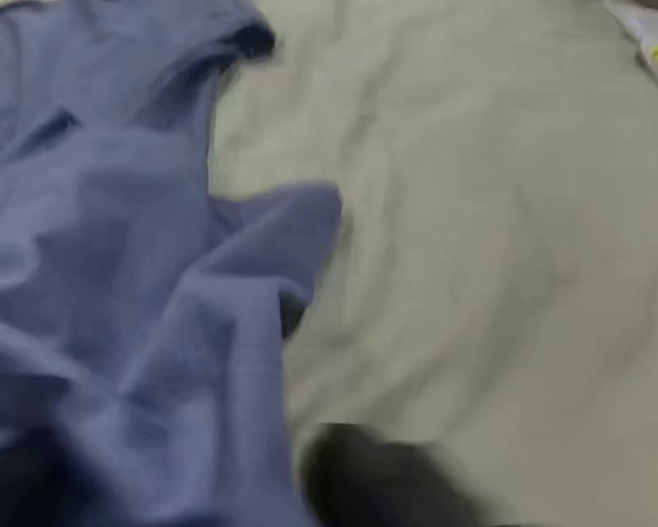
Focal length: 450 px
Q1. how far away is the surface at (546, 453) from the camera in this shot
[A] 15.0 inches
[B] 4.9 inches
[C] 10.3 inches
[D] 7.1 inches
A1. B

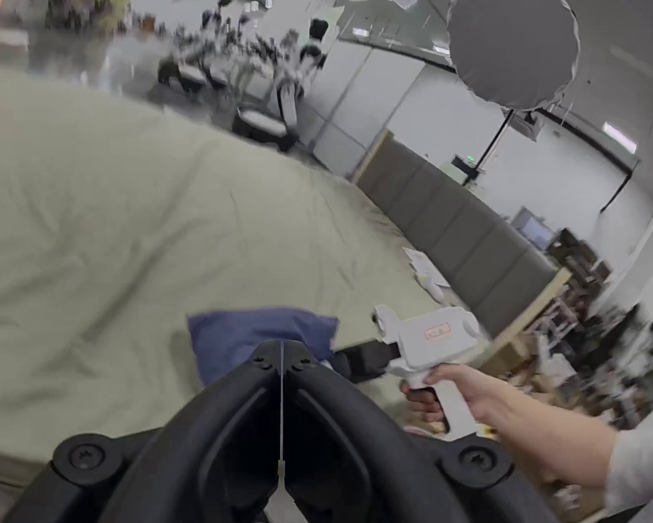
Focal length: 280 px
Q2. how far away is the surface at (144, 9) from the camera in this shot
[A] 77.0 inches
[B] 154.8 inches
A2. B

